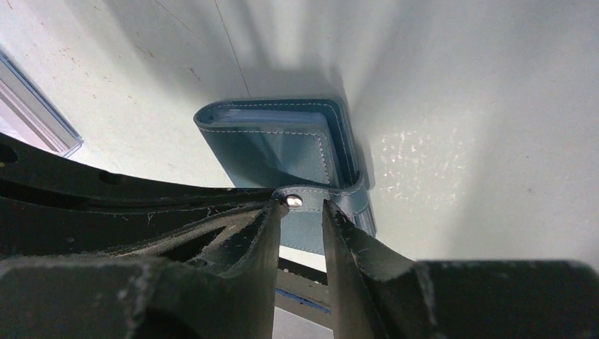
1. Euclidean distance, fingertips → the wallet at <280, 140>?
3 cm
